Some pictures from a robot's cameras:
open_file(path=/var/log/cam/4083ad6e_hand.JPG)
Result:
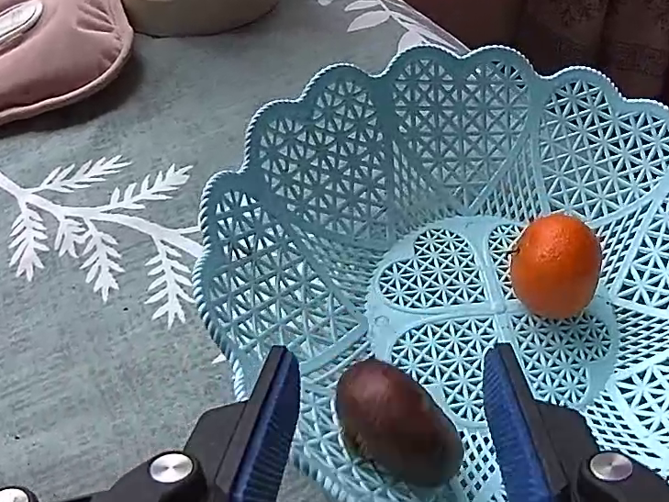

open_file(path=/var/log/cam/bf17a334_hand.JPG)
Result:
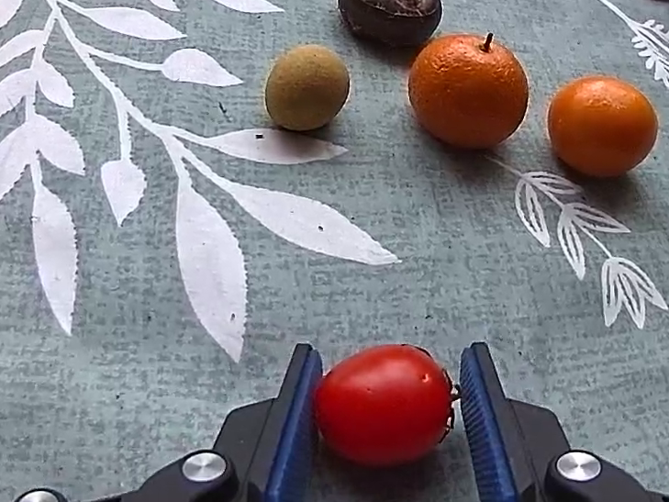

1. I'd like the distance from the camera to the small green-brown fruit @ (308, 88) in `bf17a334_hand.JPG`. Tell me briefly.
Roughly 0.166 meters from the viewpoint.
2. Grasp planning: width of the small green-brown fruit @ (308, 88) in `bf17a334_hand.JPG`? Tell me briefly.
About 0.026 meters.
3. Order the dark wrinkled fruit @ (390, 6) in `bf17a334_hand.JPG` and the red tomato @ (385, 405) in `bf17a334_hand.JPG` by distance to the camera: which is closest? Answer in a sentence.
It looks like the red tomato is nearer.
